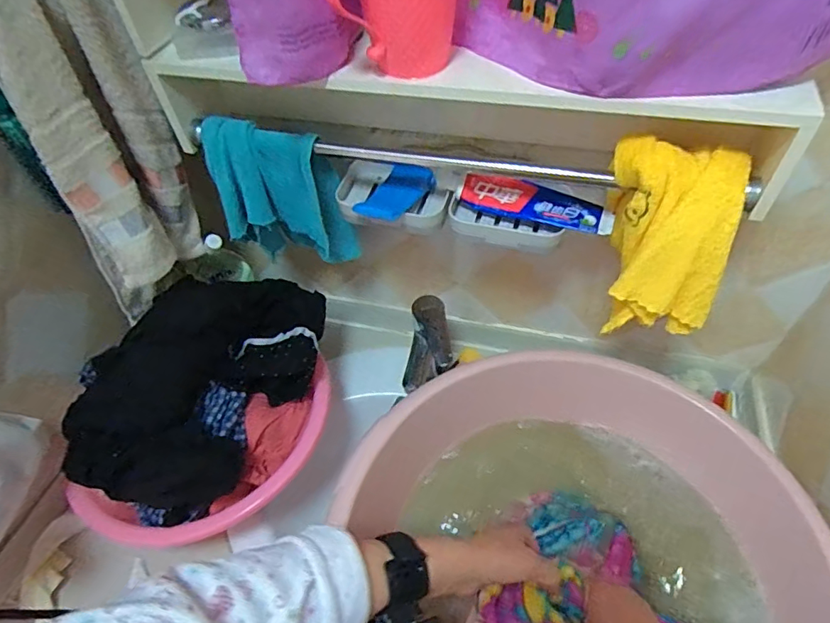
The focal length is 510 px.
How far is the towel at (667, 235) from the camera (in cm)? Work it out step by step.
Edges: (676, 145), (676, 334)
Physical size ≈ 17.6 cm
Size in the image = 334 - 145 = 189 px
Distance = focal length * physical size / size in the image = 510 * 17.6 / 189 = 47.5 cm
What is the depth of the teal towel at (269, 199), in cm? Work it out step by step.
Edges: (200, 122), (358, 255)
Physical size ≈ 24.8 cm
Size in the image = sqrt((358 - 200)^2 + (255 - 122)^2) = 207 px
Distance = focal length * physical size / size in the image = 510 * 24.8 / 207 = 61.1 cm
